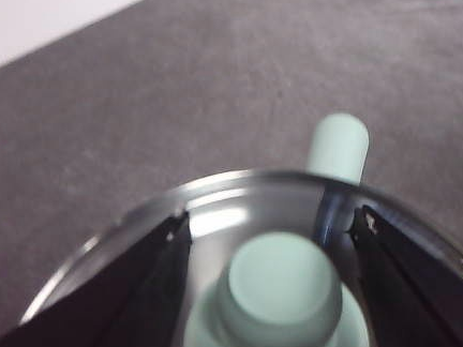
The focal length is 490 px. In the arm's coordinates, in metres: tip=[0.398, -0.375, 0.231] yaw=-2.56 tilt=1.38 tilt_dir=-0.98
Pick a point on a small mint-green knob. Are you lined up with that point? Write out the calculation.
Small mint-green knob: pixel (280, 284)
Going straight down, the gripper lands at: (278, 246)
Gap right in the image ≈ 0.000 m
Gap up in the image ≈ -0.011 m
Image right, in the arm's axes = (cos(yaw), sin(yaw)) = (cos(-2.56), sin(-2.56)) = (-0.836, -0.549)
Image up, in the arm's axes = (-sin(yaw), cos(yaw)) = (0.549, -0.836)
Move = gap right × image right + gap up × image up = 0.000 × (-0.836, -0.549) + (-0.011) × (0.549, -0.836) = (-0.006, 0.009) m
Goal = tip + move = (0.398, -0.375) + (-0.006, 0.009) = (0.392, -0.366) m
Distance to move = √((-0.006)² + 0.009²) = 0.011 m
Lined up (within 0.02 m)? 0.011 < 0.02, so yes
